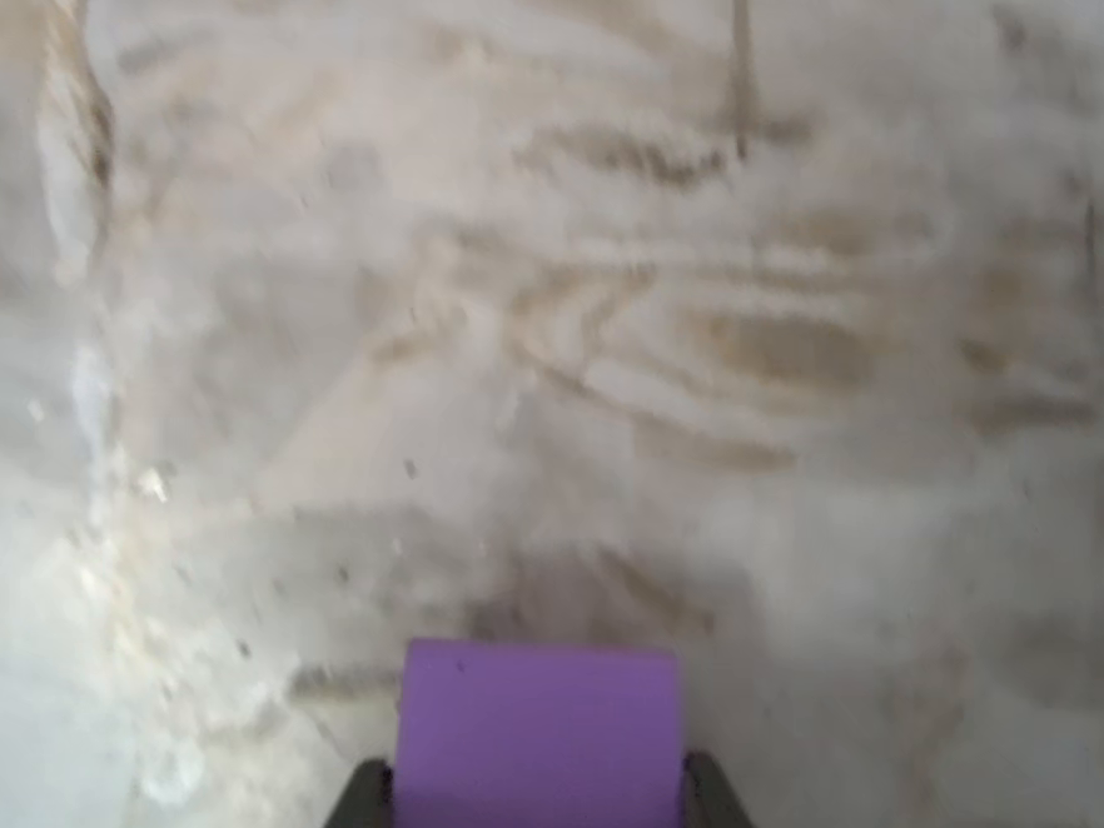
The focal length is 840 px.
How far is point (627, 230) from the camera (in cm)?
11.9
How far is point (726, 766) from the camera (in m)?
0.113
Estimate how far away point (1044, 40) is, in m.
0.123
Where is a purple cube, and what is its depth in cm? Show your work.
Pixel: (541, 747)
Opposite edges: (391, 807), (681, 823)
Apparent span = √((681 − 391)² + (823 − 807)²) = 290 px
Actual span ≈ 2.8 cm
Depth = focal length × actual span ÷ apparent span = 840 × 2.8 ÷ 290 = 8.1 cm
